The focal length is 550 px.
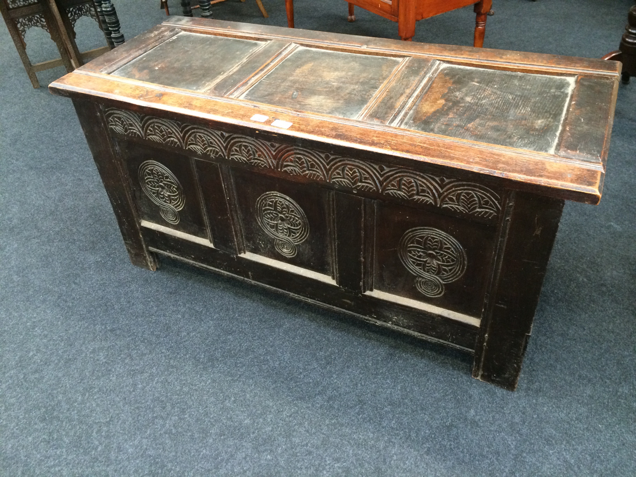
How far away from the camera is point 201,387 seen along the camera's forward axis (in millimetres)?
1654

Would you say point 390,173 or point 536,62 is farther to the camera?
point 536,62

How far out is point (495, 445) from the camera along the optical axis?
145cm

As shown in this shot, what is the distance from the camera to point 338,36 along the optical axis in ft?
6.11

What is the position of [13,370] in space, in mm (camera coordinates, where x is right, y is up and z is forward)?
(-965, -419, 1730)

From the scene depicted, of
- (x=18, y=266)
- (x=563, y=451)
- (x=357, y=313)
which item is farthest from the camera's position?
(x=18, y=266)

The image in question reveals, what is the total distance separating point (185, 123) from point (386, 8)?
4.64 feet

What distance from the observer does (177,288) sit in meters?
1.99

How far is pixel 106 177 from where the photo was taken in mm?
1850

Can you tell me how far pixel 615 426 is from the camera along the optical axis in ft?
4.81

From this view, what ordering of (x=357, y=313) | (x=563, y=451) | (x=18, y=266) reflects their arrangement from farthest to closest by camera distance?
(x=18, y=266)
(x=357, y=313)
(x=563, y=451)

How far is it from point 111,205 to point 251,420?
115 centimetres

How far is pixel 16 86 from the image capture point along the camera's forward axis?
3.41 m

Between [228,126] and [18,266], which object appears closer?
[228,126]

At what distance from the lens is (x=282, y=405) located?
1.59 metres

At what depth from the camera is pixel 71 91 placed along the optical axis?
1.62 meters

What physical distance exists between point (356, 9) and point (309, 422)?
323 centimetres

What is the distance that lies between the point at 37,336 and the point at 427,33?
2.92m

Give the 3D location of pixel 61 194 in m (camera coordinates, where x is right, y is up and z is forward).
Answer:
(-1.18, 0.20, 2.51)

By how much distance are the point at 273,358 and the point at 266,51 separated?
1.00m

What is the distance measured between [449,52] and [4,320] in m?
1.74

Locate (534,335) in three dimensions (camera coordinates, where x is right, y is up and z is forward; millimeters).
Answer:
(686, -306, 1725)

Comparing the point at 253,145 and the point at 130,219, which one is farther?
the point at 130,219
